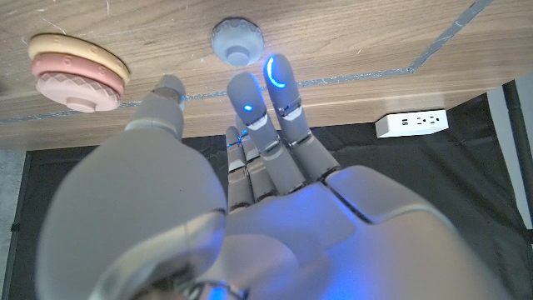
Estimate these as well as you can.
In the image, which direction should the white power strip be nudged to increase its distance from the pink disc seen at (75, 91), left or right?
right
When painting this scene from back to front, would the pink disc be painted before the white power strip?
no
For a person facing the camera, which one is on their left, the pink disc or the white power strip?
the white power strip
In a depth visualization where nearer surfaces are drawn brighter, which would appear brighter, the white power strip or the pink disc?
the pink disc
